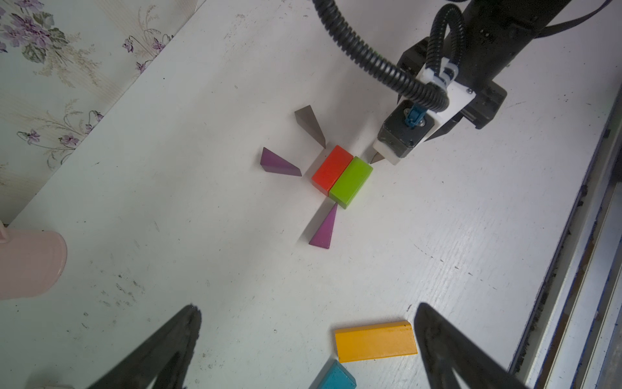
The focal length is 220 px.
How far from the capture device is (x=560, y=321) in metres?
0.255

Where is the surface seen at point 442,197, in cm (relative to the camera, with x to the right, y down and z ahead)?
(18.7, 0.8, 30.1)

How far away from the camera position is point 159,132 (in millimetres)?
378

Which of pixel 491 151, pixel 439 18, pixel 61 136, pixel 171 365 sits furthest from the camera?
pixel 61 136

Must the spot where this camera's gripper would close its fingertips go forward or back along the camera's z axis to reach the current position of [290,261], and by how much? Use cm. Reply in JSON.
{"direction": "forward", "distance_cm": 20.5}

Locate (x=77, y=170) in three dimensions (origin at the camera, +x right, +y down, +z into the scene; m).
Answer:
(-0.395, -0.035, 0.374)

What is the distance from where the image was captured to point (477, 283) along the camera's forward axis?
0.271 meters

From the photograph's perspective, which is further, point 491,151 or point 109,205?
point 109,205

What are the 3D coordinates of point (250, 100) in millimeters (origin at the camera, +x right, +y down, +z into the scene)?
(-98, -146, 375)

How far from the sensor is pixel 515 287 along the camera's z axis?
0.266 m

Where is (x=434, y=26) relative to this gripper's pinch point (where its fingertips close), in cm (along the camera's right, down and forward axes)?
(9.5, -16.6, 6.8)

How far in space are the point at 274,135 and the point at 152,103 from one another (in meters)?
0.240

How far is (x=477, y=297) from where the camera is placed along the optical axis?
0.267 m

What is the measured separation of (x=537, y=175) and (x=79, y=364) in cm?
66.3

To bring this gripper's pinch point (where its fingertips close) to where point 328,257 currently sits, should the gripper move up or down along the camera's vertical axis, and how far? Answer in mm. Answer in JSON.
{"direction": "down", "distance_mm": 34}

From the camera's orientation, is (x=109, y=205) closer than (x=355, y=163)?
No

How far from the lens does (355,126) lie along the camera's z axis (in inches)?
13.47

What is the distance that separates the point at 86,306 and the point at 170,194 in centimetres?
18.2

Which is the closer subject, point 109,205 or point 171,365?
point 171,365

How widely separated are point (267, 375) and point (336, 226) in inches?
7.57

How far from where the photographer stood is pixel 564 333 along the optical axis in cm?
25.0

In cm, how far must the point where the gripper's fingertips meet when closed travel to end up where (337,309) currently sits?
20.9

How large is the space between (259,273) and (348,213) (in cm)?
14.6

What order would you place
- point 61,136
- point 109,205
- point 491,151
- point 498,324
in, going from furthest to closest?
1. point 61,136
2. point 109,205
3. point 491,151
4. point 498,324

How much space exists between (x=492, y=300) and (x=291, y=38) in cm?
48.4

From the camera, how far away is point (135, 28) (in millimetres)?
408

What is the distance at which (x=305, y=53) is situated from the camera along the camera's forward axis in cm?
38.9
